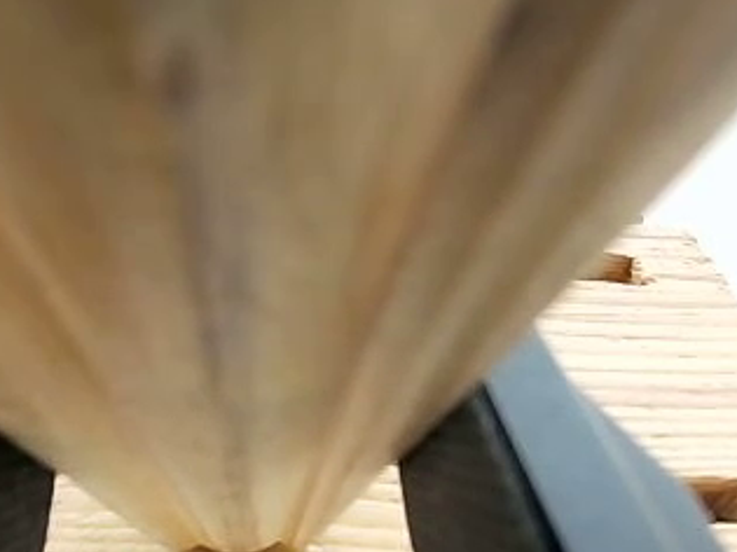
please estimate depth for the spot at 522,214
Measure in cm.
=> 5.6 cm
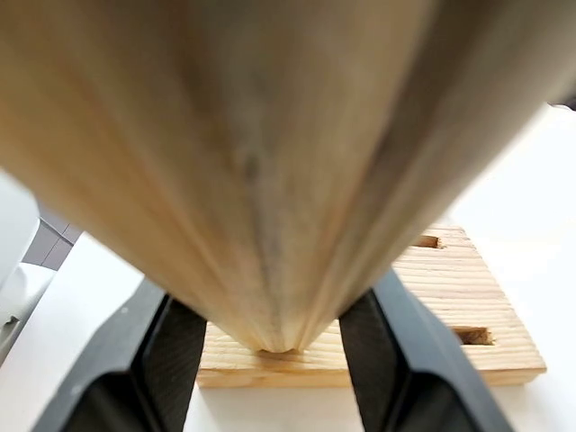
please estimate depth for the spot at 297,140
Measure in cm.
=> 3.5 cm
